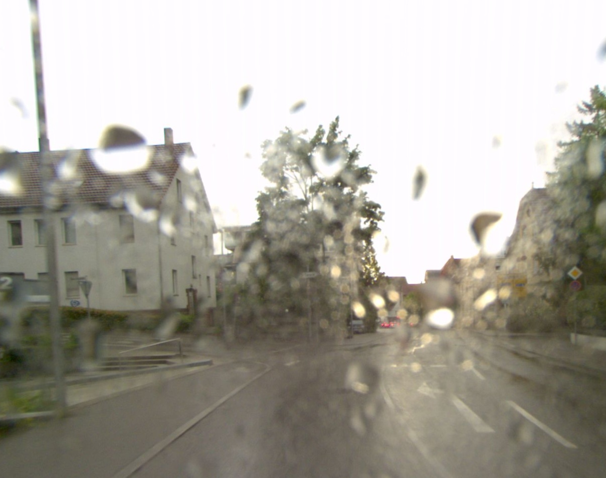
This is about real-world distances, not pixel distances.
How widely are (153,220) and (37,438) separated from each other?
76.1ft

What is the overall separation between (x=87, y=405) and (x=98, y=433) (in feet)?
9.28

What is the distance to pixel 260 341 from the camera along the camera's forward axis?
25.3 metres

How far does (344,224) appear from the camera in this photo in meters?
31.1

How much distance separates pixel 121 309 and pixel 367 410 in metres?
23.3

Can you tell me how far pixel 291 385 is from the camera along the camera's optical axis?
11.0 meters

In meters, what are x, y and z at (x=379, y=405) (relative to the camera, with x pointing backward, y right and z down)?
(-8.44, 1.50, 3.24)

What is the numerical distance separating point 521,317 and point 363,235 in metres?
22.5

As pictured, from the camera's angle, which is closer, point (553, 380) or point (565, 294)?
point (553, 380)

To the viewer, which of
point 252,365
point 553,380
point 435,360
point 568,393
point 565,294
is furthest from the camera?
point 565,294

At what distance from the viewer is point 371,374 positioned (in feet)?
43.6

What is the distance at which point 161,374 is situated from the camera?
13875mm

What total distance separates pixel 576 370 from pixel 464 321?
56.6 m

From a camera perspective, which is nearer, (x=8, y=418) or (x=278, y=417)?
(x=8, y=418)

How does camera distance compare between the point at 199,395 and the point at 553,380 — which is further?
the point at 553,380

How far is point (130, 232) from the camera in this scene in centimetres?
2864

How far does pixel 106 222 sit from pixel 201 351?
1293cm

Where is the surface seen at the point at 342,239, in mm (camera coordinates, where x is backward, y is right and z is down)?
(-28819, 2506, 106)

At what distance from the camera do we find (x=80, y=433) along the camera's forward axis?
21.0 ft

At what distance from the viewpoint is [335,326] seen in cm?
3341

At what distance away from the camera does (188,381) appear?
1183 cm

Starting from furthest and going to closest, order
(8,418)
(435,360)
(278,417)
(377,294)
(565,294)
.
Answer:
(377,294) → (565,294) → (435,360) → (278,417) → (8,418)

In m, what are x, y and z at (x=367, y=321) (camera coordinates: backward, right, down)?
(-52.40, 7.60, 9.65)
